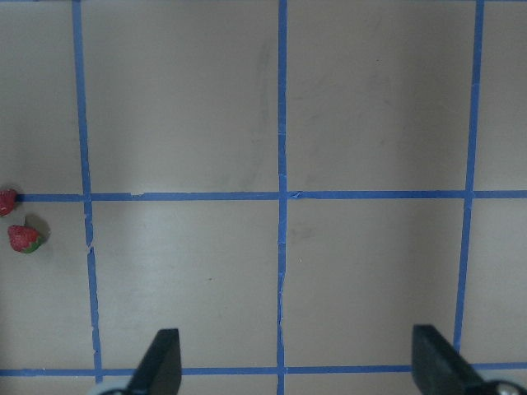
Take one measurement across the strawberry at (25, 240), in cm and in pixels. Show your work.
Physical span ≈ 3.1 cm
Opposite edges: (25, 226), (25, 253)
Apparent span = 253 - 226 = 27 px
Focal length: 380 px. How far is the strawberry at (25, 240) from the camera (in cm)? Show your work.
Depth = focal length · physical span / apparent span = 380 · 3.1 / 27 = 43.6 cm
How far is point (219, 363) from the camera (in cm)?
50.9
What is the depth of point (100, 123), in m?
0.460
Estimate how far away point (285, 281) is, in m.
0.494
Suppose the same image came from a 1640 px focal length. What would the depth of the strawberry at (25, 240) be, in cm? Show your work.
Depth = focal length · physical span / apparent span = 1640 · 3.1 / 27 = 188.3 cm
